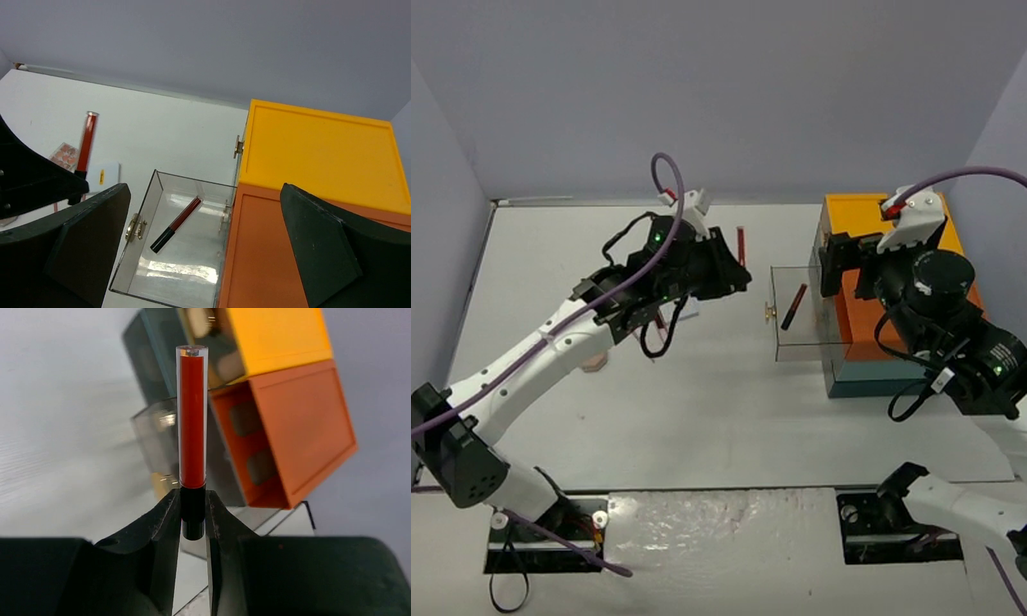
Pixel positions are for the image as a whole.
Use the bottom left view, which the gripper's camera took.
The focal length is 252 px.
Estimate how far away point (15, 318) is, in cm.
34.0
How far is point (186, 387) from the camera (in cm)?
10.4
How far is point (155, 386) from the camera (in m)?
0.43
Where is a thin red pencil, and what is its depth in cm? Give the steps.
Location: (192, 417)
Opposite edges: (179, 442), (205, 442)
Span in the image = 205 - 179 = 26 px
True span ≈ 1.2 cm
Distance from the camera = focal length × true span / span in the image = 252 × 1.2 / 26 = 11.6 cm
